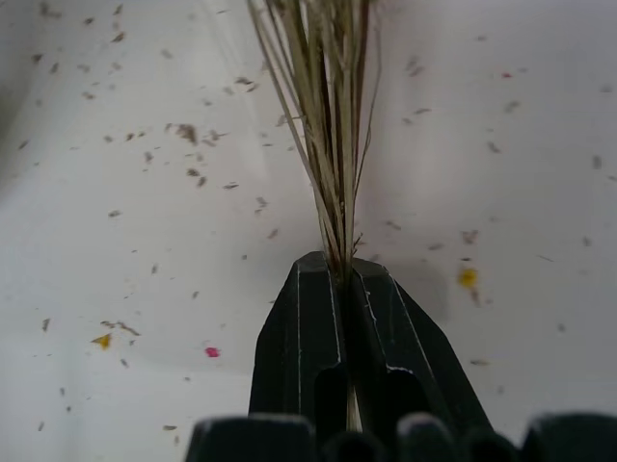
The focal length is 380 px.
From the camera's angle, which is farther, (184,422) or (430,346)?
(184,422)

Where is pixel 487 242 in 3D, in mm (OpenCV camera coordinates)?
(49, 3, 102)

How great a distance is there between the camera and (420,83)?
99 millimetres

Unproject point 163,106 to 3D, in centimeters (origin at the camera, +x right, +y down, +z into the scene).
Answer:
(-4.2, -3.7, 11.2)

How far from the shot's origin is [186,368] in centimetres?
12.0

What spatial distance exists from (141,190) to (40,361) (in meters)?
0.070

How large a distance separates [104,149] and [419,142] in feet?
0.305

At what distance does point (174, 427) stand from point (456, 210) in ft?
0.364

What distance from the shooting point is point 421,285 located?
105 millimetres

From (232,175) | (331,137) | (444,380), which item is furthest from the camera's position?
(232,175)

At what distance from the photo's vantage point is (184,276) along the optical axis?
116 millimetres

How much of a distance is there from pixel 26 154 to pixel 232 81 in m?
0.071

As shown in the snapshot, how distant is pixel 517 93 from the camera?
0.323 ft

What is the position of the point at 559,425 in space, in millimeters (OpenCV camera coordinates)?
(32, 25, 48)

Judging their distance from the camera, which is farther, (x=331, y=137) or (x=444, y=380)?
(x=331, y=137)

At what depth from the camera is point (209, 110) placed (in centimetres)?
11.1

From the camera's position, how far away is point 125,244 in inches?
4.61

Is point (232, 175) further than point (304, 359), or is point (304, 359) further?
point (232, 175)

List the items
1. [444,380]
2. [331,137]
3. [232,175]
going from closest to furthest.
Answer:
1. [444,380]
2. [331,137]
3. [232,175]

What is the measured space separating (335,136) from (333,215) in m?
0.017

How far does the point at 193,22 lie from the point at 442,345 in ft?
0.353

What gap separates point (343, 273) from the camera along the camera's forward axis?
0.284 ft

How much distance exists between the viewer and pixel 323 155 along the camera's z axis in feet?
0.276
